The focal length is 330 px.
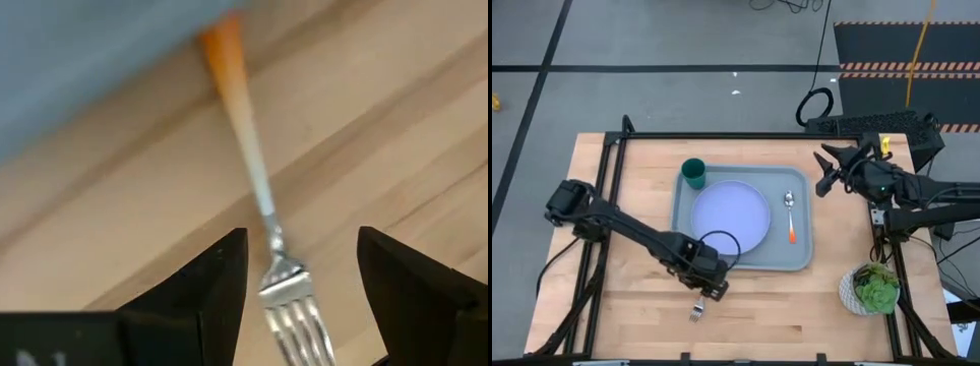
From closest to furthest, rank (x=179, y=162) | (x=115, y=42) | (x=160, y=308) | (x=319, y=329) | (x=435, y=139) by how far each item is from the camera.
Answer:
(x=160, y=308) → (x=115, y=42) → (x=179, y=162) → (x=435, y=139) → (x=319, y=329)

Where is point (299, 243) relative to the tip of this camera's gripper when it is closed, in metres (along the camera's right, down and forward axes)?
(0.008, 0.010, 0.053)

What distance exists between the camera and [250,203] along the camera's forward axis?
143mm

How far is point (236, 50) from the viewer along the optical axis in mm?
114

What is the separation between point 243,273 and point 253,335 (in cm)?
10.4

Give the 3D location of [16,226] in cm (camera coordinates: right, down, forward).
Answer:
(-8.0, 1.6, 12.2)

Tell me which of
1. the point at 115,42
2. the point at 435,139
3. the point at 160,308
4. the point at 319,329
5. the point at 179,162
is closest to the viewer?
the point at 160,308

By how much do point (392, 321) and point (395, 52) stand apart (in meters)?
0.105

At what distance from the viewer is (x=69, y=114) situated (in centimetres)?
11.1

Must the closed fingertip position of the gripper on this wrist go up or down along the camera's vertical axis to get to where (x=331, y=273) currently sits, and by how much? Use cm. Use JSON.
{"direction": "down", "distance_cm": 3.0}

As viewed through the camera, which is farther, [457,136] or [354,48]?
[457,136]

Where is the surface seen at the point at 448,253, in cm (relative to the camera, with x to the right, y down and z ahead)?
(13.1, 4.5, 19.8)

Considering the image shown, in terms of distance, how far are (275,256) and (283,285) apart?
0.019 m

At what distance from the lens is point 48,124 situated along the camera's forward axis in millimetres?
111

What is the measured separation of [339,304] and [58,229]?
15.0 centimetres

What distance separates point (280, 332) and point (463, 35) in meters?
0.172

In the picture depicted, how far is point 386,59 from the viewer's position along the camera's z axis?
0.129 meters

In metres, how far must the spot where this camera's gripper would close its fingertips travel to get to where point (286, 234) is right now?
0.049

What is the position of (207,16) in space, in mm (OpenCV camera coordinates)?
(-11, -54, 108)

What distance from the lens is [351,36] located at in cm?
12.2

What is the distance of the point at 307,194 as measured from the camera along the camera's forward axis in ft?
0.488

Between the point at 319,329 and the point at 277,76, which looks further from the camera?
the point at 319,329

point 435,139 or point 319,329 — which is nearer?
point 435,139

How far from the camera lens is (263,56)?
0.384ft

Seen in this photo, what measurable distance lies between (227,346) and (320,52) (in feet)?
0.339

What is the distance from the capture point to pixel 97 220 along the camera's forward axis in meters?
0.128

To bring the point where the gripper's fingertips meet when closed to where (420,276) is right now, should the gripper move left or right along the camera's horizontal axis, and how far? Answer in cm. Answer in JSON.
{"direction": "right", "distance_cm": 1.8}
